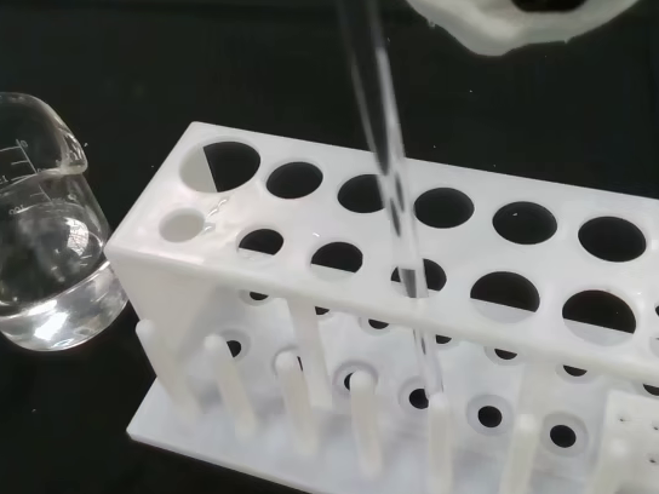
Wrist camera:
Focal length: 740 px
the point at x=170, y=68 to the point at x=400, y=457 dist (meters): 0.300
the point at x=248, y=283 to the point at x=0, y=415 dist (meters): 0.150
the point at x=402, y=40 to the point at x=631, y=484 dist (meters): 0.306
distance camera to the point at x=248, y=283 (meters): 0.249
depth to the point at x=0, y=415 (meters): 0.326
